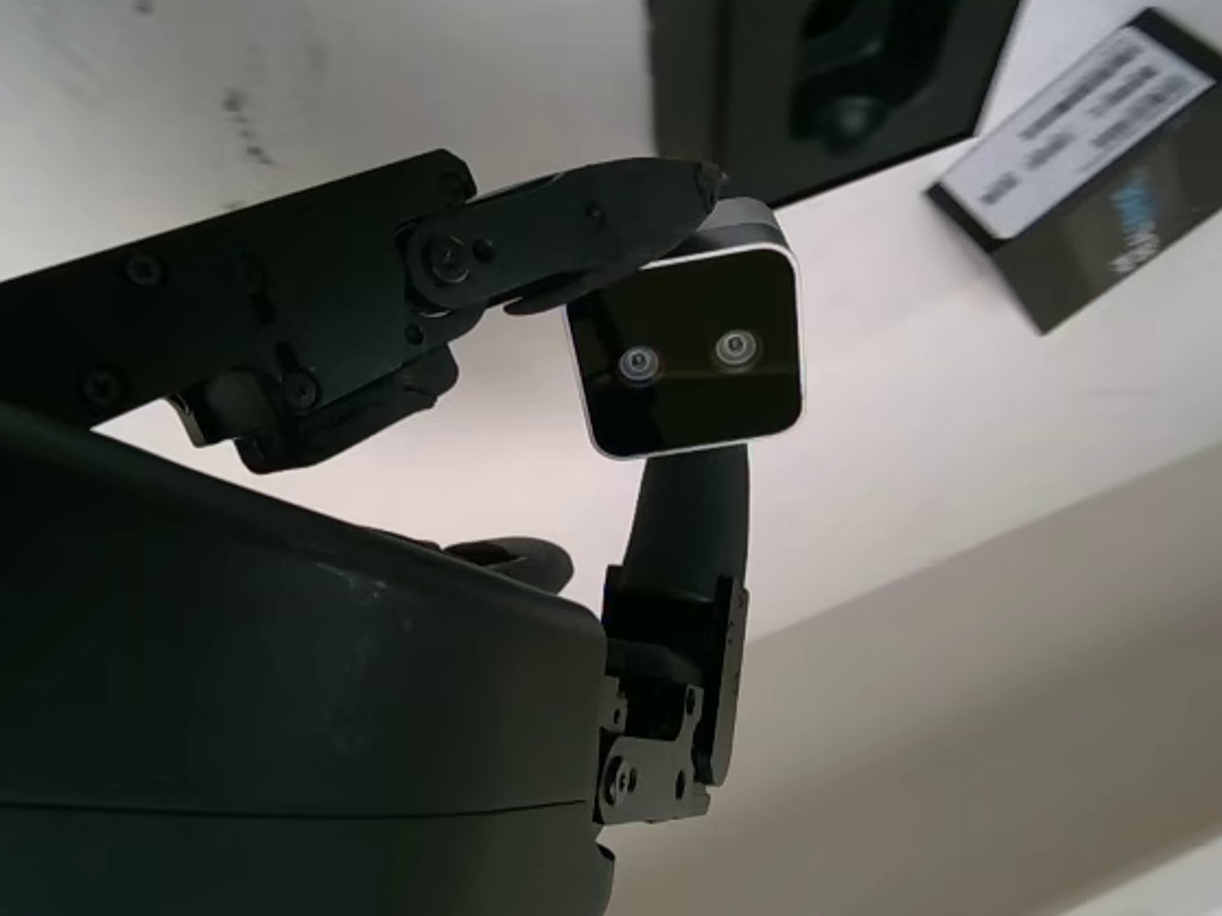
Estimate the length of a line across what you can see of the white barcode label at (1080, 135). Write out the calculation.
Physical span ~ 3.2 cm
Edge pixels: (1047, 93), (1105, 167)
Span in the image = sqrt((1105 - 1047)**2 + (167 - 93)**2) = 94 px
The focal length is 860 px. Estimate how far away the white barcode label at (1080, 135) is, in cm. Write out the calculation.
Distance = focal length * physical span / span in the image = 860 * 3.2 / 94 = 29.3 cm
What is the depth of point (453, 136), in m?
0.23
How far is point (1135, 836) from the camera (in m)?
0.69
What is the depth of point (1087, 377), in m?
0.46
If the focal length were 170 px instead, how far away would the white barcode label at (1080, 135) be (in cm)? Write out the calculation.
Distance = focal length * physical span / span in the image = 170 * 3.2 / 94 = 5.8 cm
